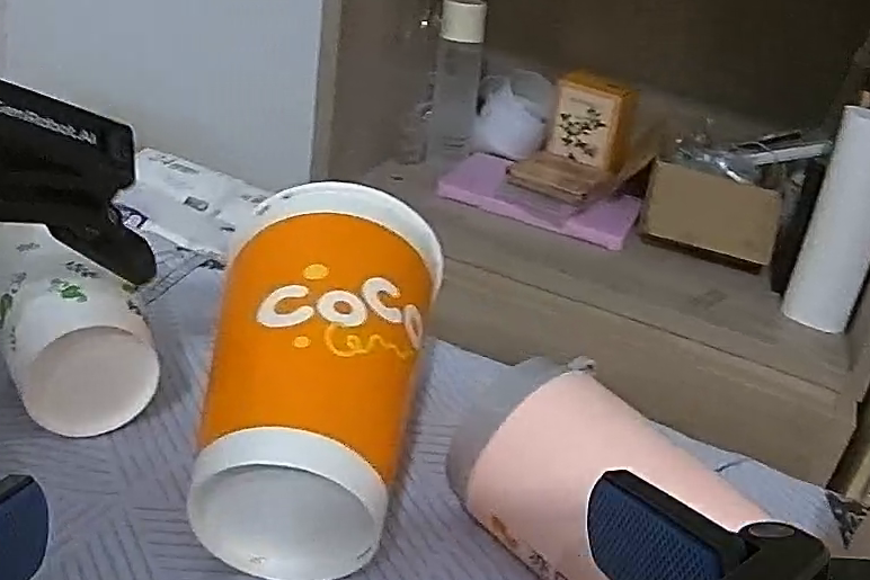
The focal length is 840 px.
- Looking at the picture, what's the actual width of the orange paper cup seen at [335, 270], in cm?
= 6.7
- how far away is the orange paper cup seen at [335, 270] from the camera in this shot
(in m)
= 0.291
